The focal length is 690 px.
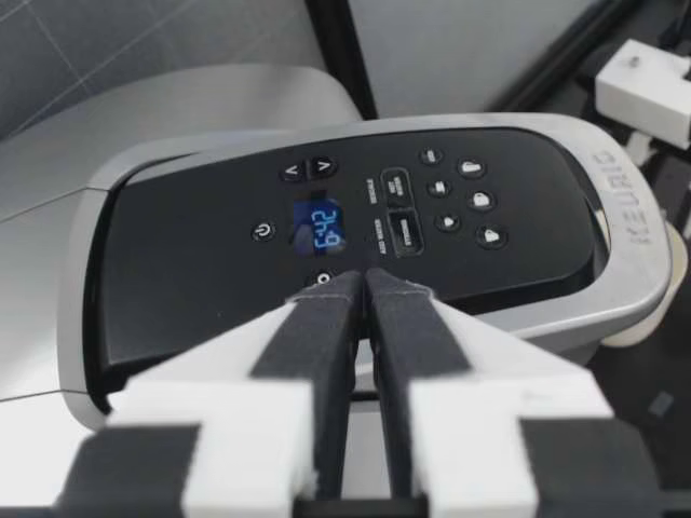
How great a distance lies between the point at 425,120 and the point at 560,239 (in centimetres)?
7.3

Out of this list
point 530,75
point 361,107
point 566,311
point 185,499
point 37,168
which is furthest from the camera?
point 530,75

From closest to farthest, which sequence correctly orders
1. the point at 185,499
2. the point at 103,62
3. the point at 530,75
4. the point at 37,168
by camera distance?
the point at 185,499
the point at 37,168
the point at 103,62
the point at 530,75

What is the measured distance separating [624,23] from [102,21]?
1.635 feet

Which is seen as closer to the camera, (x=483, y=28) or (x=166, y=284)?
(x=166, y=284)

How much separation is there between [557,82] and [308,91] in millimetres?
395

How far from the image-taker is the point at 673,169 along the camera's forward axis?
0.56 meters

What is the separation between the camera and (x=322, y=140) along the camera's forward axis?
0.880 ft

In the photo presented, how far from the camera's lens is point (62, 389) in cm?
22.5

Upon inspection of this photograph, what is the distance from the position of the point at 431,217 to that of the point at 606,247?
61 mm

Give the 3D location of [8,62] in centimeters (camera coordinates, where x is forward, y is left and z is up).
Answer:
(31.6, 16.5, 8.9)

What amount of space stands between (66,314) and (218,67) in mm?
135

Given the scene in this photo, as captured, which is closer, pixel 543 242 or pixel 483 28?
pixel 543 242

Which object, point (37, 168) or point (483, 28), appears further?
point (483, 28)

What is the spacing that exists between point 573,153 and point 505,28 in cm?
34.4

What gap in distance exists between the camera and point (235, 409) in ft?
0.21

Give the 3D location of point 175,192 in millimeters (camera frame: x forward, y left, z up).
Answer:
(260, 72, 24)

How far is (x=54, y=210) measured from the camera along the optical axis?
0.886ft

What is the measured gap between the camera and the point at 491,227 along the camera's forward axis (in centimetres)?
23.6

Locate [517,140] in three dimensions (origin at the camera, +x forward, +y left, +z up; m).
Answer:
(0.260, -0.057, 0.043)

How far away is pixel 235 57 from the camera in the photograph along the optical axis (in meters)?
0.40

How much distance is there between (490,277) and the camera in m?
0.23

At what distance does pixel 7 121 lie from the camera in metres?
0.33
